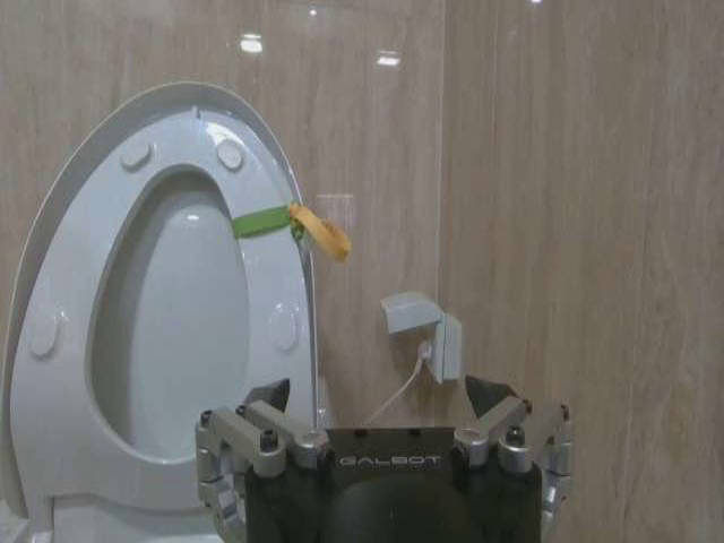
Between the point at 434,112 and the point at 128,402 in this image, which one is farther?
the point at 434,112

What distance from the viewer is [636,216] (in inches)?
13.44

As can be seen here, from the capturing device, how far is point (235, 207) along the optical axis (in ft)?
1.67

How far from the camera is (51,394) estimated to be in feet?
1.40

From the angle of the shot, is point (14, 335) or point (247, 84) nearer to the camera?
point (14, 335)

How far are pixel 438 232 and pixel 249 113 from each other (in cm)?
44.8

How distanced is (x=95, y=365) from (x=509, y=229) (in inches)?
23.96

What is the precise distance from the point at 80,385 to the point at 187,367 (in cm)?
12.3

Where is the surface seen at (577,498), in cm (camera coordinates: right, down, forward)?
(23.6, 18.4, 40.6)

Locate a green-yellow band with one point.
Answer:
(263, 221)

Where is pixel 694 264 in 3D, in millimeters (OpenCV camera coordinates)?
(259, -9, 287)

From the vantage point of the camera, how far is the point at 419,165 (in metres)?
0.82

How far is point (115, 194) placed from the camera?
0.50 meters

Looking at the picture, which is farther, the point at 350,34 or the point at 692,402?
the point at 350,34

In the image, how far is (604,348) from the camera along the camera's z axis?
1.234ft

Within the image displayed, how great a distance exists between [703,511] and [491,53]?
22.30 inches

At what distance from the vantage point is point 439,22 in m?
0.83

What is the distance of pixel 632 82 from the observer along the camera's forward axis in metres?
0.35
